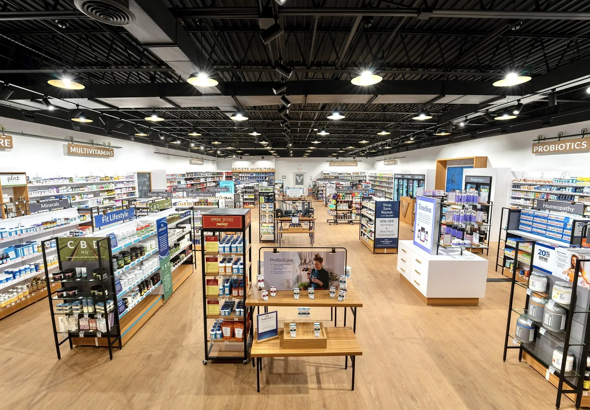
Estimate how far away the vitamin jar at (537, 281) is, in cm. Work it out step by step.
Endpoints: (538, 272), (538, 292)
Physical size ≈ 26.7 cm
Size in the image = 292 - 272 = 20 px
Focal length ≈ 250 px
Depth = focal length · physical size / size in the image = 250 · 26.7 / 20 = 333.8 cm
